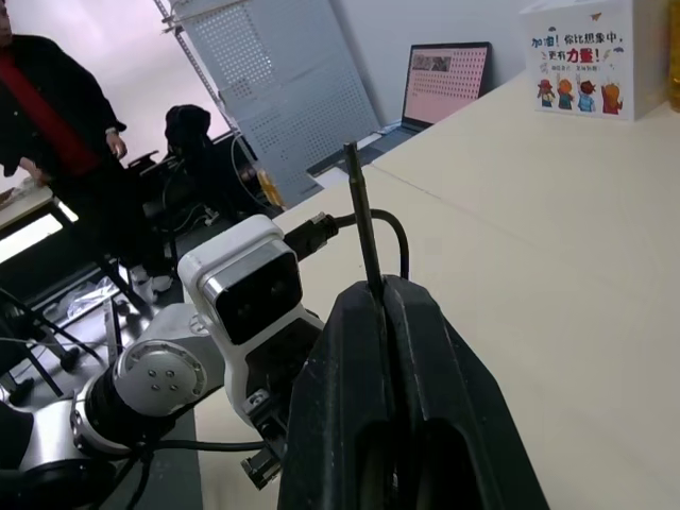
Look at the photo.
Q: Estimate the distance between the camera and the spot at pixel (576, 107). Report lengths in centimeters. Round it.
A: Estimated at 54 cm.
Q: Could you tell me how far apart the spot at pixel (234, 492) and the spot at pixel (405, 353) really are, in centimeters? Round it.
A: Close to 33 cm.
Q: What's the camera's distance to the spot at pixel (322, 164), in centimeters? Round it.
A: About 117 cm.
Q: farther from camera: the spot at pixel (577, 52) or the spot at pixel (234, 492)?
A: The spot at pixel (577, 52) is deeper.
Q: is the spot at pixel (405, 353) further away than 20 cm from cam
(yes/no)
A: no
Q: distance camera the spot at pixel (469, 52)
Report lengths in centimeters. Round it.
A: About 87 cm from the camera.
